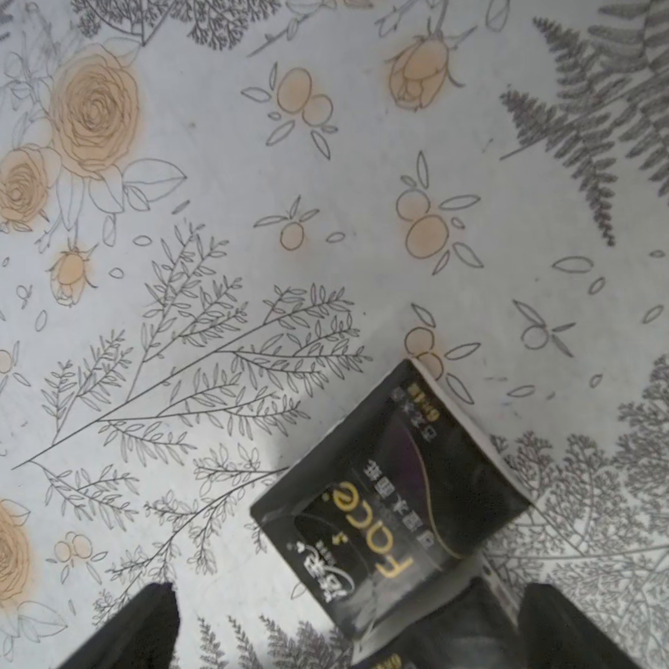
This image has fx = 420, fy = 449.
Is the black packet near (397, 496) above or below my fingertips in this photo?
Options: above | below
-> above
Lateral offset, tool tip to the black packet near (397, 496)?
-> Right: 1.2cm
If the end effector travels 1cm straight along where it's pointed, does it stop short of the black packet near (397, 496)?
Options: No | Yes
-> Yes
